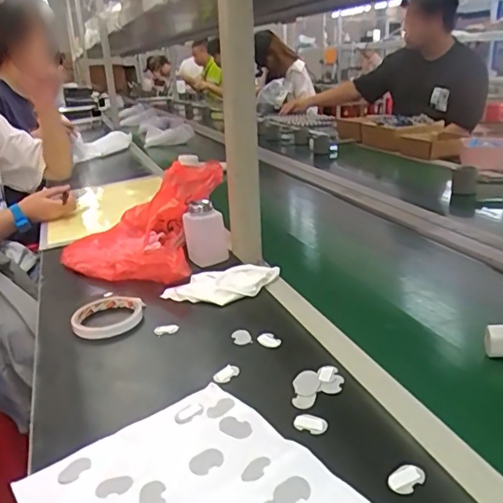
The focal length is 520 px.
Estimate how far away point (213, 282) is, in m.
0.725
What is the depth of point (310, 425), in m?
0.458
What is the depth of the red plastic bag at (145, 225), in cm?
86.1
